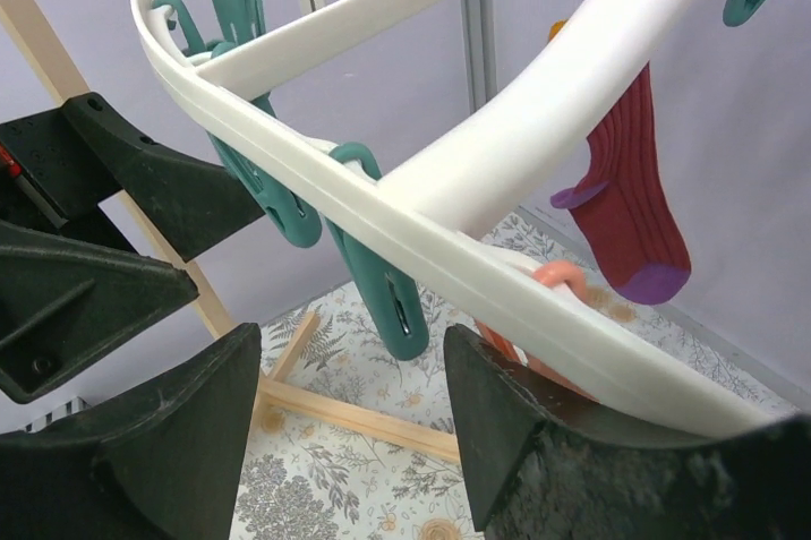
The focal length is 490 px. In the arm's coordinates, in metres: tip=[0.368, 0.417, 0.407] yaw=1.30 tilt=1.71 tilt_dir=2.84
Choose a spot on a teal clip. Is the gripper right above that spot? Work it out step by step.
Teal clip: at (387, 288)
Where the gripper would land: (351, 334)
Offset right in the image ≈ 0.014 m
Offset up in the image ≈ 0.001 m
Image right, in the arm's axes = (cos(yaw), sin(yaw)) = (cos(1.30), sin(1.30)) = (0.267, 0.964)
Image up, in the arm's axes = (-sin(yaw), cos(yaw)) = (-0.964, 0.267)
Move = offset right · image right + offset up · image up = 0.014 · (0.267, 0.964) + 0.001 · (-0.964, 0.267) = (0.003, 0.014) m
New position = tip + move = (0.368, 0.417) + (0.003, 0.014) = (0.371, 0.431) m
Length of the move = √(0.003² + 0.014²) = 0.014 m
Lined up (within 0.02 m)? 0.014 < 0.02, so yes
